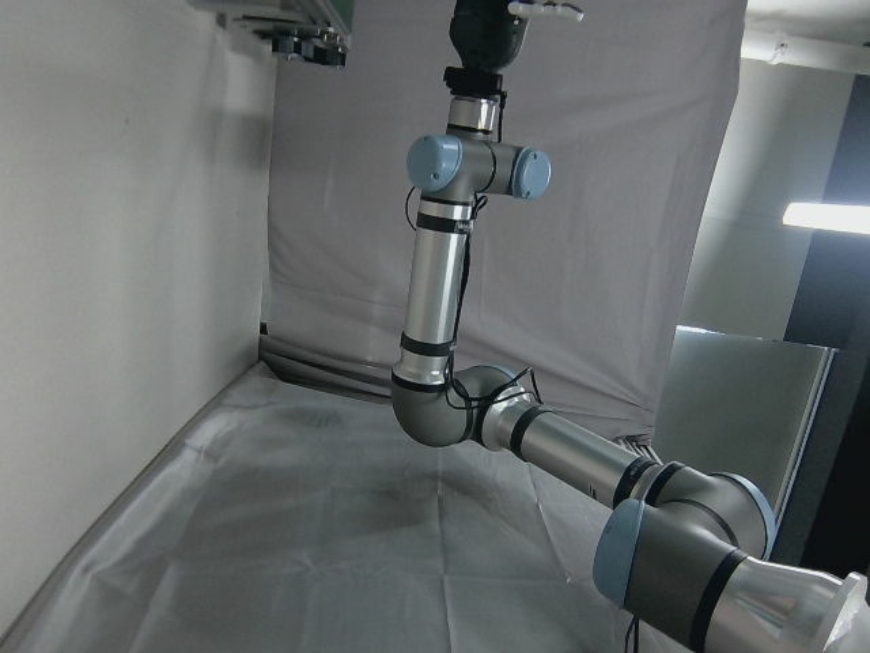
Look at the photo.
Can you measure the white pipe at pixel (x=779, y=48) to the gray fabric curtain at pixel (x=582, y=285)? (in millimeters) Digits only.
2265
